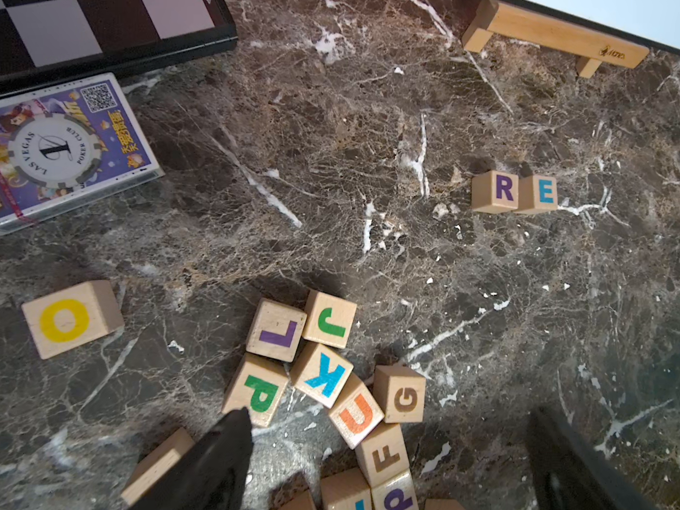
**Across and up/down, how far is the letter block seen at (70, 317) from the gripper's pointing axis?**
0.165m left, then 0.028m down

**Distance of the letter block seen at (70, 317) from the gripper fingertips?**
0.183m

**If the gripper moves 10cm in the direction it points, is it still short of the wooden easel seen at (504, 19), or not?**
yes

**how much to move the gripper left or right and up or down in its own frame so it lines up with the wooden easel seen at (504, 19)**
0.099m right, then 0.111m up

